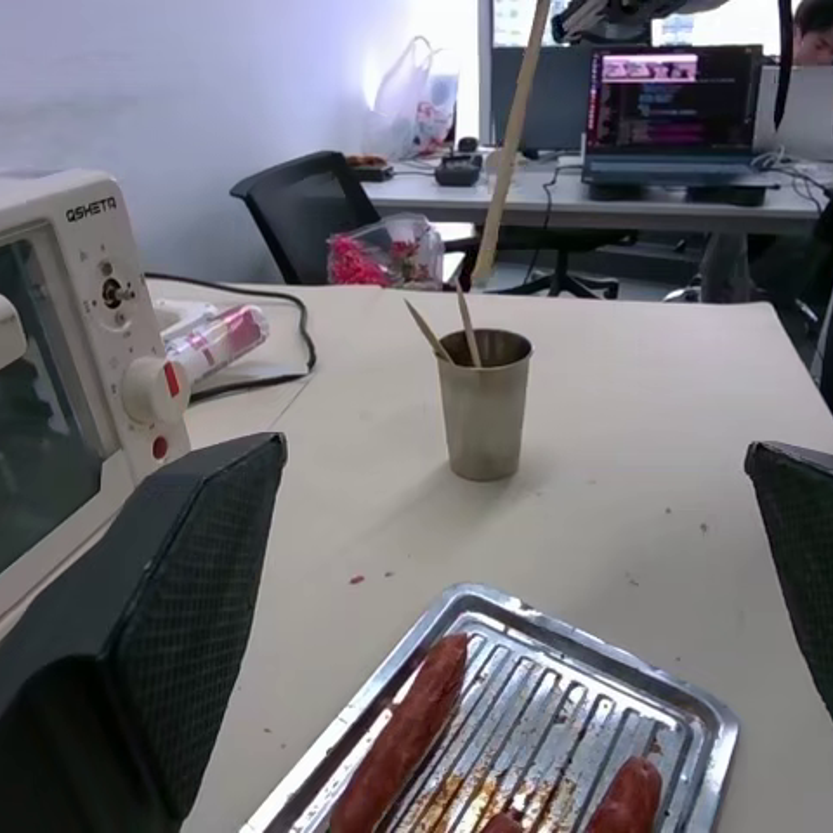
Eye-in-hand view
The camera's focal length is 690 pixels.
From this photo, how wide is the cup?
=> Best guess: 5.0 cm.
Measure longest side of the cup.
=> Somewhere around 9.8 cm.
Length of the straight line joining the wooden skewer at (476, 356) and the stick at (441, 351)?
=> 2.8 cm or so.
